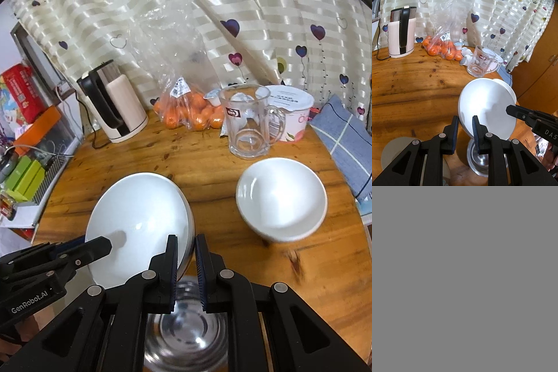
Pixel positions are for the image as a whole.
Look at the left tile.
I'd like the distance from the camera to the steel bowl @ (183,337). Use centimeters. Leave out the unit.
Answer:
15.6
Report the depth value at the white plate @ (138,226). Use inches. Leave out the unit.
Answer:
6.7
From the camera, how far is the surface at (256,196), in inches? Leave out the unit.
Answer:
8.2
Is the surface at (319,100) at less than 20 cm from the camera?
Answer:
no
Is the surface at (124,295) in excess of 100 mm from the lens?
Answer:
no
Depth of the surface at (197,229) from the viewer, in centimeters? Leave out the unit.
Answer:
25.1
